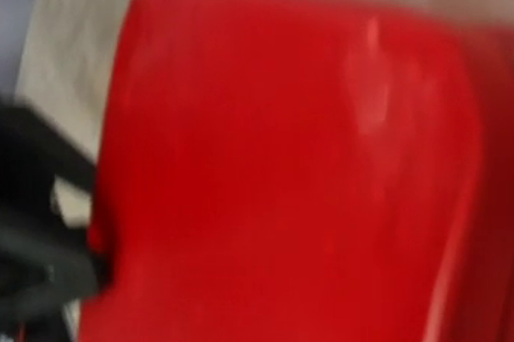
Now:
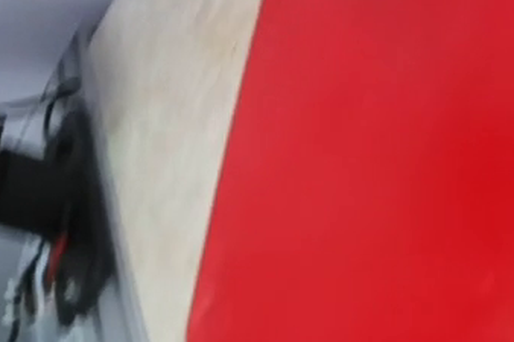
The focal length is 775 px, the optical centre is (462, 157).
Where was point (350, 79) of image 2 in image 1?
[132, 111]
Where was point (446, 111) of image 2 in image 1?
[198, 122]
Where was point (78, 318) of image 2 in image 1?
out of view
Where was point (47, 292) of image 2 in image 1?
out of view
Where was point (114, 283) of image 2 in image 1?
out of view
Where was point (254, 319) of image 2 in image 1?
out of view
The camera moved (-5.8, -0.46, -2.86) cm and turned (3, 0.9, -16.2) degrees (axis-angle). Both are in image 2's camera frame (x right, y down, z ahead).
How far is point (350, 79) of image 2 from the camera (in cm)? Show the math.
Match in image 1: (132, 111)
Lens distortion: too large to triangulate
Estimated depth: about 24.4 cm
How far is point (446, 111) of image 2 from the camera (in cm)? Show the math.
Match in image 1: (198, 122)
Lens distortion: too large to triangulate
Estimated depth: about 20.9 cm
